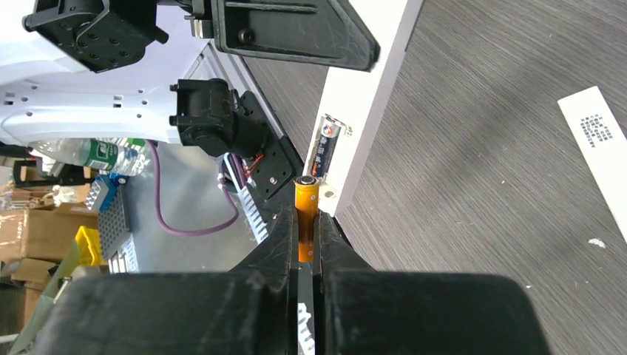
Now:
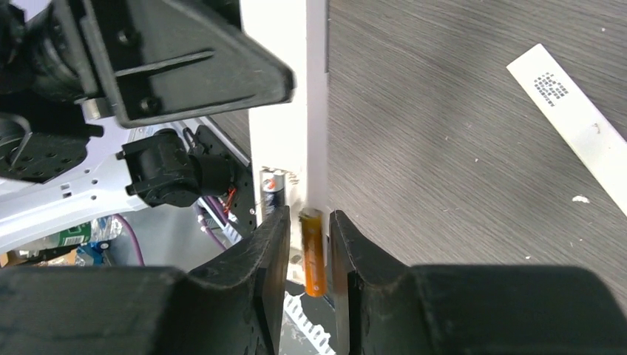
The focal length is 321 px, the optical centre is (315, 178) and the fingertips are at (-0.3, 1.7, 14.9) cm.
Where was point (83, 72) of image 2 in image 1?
out of view
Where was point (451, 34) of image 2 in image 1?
[511, 60]
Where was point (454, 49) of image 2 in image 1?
[510, 75]
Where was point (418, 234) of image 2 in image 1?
[426, 239]
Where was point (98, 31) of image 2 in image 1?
out of view
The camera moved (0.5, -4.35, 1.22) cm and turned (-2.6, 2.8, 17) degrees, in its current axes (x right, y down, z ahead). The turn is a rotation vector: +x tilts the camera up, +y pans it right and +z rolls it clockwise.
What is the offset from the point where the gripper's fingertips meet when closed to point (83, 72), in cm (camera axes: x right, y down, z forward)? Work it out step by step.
Match in image 1: out of view, so can't triangulate
Depth ~ 14.8 cm
Right of the camera = (x - centre x) * depth / focal length = (83 - 315) * 14.8 / 321 = -10.7 cm
Down from the camera = (y - centre y) * depth / focal length = (72 - 178) * 14.8 / 321 = -4.9 cm
Offset = (right, down, depth) - fingertips = (-10.7, -4.9, 14.8) - (-0.3, 1.7, 14.9) = (-10.4, -6.6, -0.1) cm
Would the fingertips close on that exact spot? no
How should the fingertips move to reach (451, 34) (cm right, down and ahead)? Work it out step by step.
Match in image 1: (511, 60)
Lens distortion: small
With the camera's turn undone = (511, 60) rotated by (2.6, -2.8, -17) degrees = (450, -4)
Parallax in y = -4 - 34 = -38 px
Pixels from centre = -4 - 178 = -182 px
Depth = (focal length * move down - pixels from centre * move ahead) / parallax = (321 * (-4.35) - (-182) * 1.22) / (-38) = (-1396.35 - (-222.04)) / (-38) = -1174.31 / (-38) = 30.9 cm
Right of the camera ~ 13.2 cm
Down from the camera ~ -14.0 cm
Offset = (right, down, depth) - fingertips = (13.2, -14.0, 30.9) - (-0.3, 1.7, 14.9) = (13.5, -15.7, 16.0) cm
Would the fingertips close on that exact spot? no
